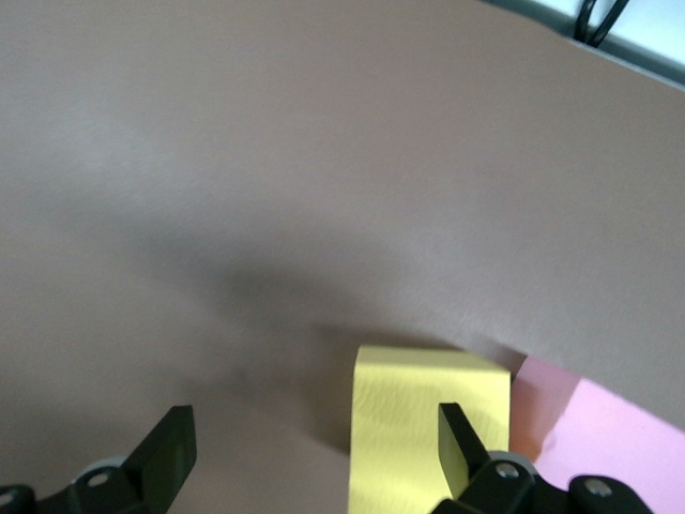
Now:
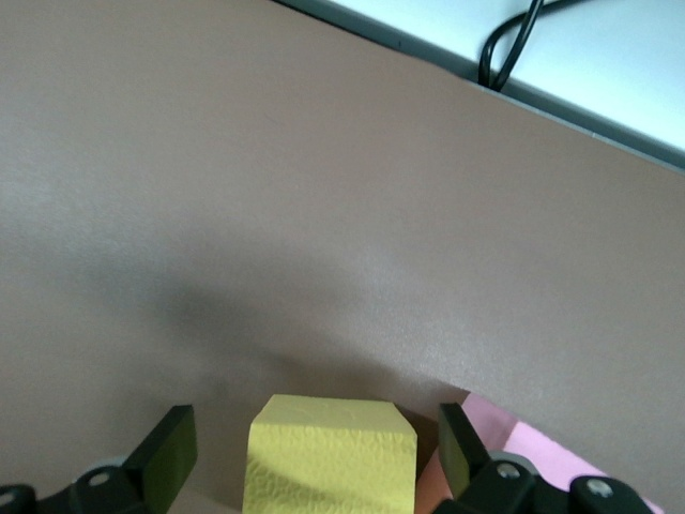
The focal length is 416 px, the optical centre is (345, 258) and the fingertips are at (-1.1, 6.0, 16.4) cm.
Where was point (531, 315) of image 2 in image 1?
[611, 276]
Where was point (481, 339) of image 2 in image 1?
[554, 300]
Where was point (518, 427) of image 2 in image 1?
[581, 386]
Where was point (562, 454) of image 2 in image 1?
[628, 411]
